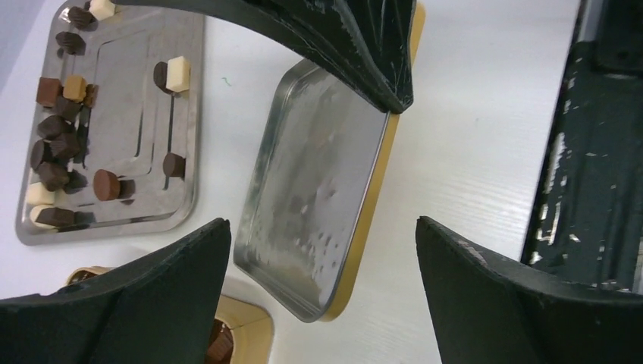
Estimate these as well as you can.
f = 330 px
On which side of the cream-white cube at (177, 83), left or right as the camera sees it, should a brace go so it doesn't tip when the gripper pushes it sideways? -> Left.
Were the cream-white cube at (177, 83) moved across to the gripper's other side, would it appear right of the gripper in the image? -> Yes.
